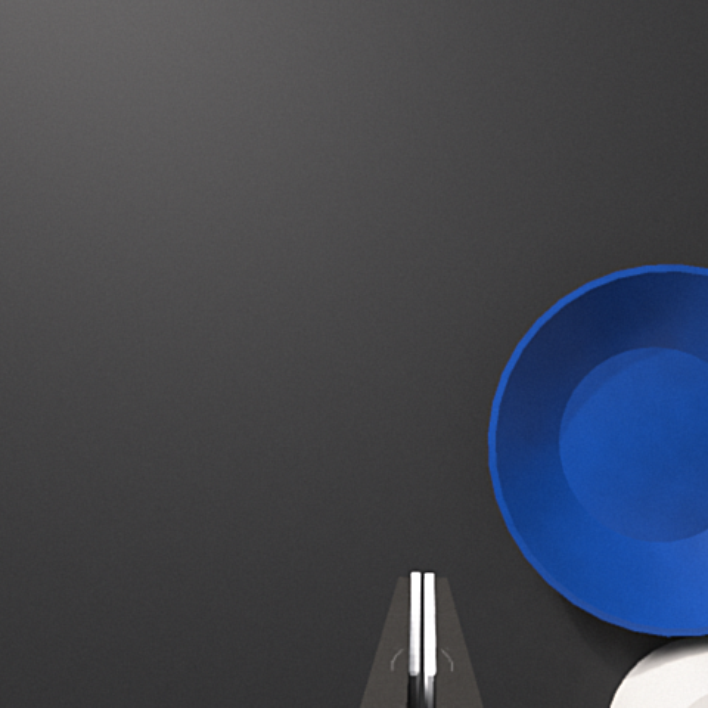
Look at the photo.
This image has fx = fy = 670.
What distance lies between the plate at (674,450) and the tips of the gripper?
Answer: 20.1 centimetres.
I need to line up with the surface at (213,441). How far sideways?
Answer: Left by 9.7 centimetres.
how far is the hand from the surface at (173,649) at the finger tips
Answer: 21.2 centimetres.
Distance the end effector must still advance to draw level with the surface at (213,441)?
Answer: 16.6 centimetres.
